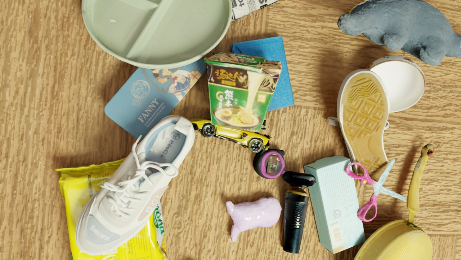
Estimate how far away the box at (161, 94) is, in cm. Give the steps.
Edge pixels: (201, 59), (133, 136)
True size ~ 17.1 cm
Apparent size = sqrt((201 - 133)**2 + (136 - 59)**2) = 103 px
Focal length ~ 330 px
Depth = focal length * true size / apparent size = 330 * 17.1 / 103 = 54.8 cm
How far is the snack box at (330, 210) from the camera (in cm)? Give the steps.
Edge pixels: (326, 157), (345, 249)
True size ~ 18.3 cm
Apparent size = sqrt((345 - 326)**2 + (249 - 157)**2) = 94 px
Depth = focal length * true size / apparent size = 330 * 18.3 / 94 = 64.2 cm
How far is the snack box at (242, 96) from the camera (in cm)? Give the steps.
Edge pixels: (242, 54), (242, 129)
True size ~ 12.0 cm
Apparent size = 129 - 54 = 75 px
Depth = focal length * true size / apparent size = 330 * 12.0 / 75 = 52.8 cm
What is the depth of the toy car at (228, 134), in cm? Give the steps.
Edge pixels: (189, 120), (269, 144)
True size ~ 14.6 cm
Apparent size = sqrt((269 - 189)**2 + (144 - 120)**2) = 84 px
Depth = focal length * true size / apparent size = 330 * 14.6 / 84 = 57.4 cm
